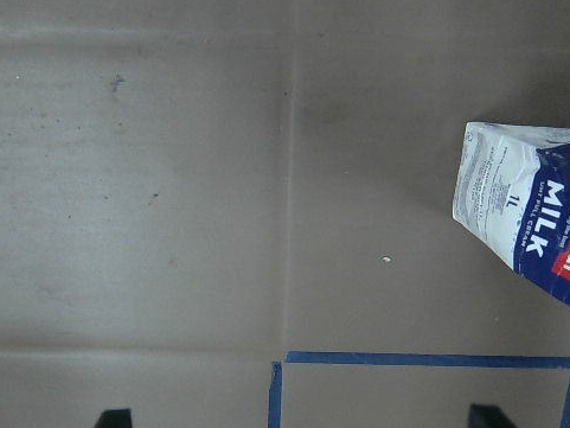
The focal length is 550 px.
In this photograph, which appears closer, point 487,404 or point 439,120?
point 439,120

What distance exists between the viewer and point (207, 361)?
0.43m

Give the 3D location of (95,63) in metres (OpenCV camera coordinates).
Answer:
(-0.130, -0.103, 0.374)

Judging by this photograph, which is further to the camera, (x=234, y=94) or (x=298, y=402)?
(x=298, y=402)

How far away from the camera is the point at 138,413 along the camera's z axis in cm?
44.5

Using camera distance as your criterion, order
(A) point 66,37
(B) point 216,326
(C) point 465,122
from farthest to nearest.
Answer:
(B) point 216,326 > (C) point 465,122 > (A) point 66,37

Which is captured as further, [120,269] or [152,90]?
[120,269]

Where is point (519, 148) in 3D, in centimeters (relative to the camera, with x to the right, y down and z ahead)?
(12.8, -3.6, 31.0)

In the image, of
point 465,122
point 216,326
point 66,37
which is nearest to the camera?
point 66,37

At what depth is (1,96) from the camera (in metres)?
0.38

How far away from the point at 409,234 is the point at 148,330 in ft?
0.70

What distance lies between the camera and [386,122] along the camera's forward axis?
391 mm

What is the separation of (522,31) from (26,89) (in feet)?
1.12

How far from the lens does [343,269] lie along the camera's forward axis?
0.42 m

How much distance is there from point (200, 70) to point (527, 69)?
8.78 inches

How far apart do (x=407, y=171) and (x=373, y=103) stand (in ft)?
0.18

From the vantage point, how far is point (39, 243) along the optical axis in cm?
40.5

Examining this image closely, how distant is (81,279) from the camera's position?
41.4cm

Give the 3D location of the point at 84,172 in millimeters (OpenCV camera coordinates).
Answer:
(-145, -30, 393)

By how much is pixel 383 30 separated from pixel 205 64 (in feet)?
0.40

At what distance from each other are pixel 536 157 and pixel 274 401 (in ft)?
0.90

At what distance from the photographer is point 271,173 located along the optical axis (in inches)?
15.66

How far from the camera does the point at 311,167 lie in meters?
0.40
